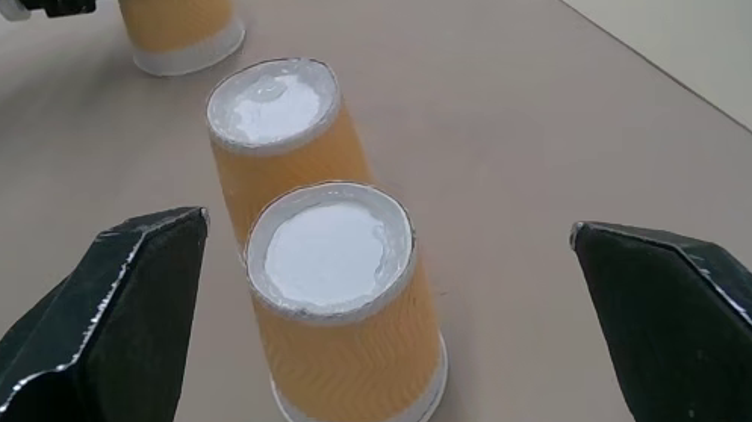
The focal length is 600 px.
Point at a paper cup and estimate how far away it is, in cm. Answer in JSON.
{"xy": [336, 279], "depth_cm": 17.3}
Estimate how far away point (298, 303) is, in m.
0.169
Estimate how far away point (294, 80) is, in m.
0.236
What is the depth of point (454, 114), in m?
0.329
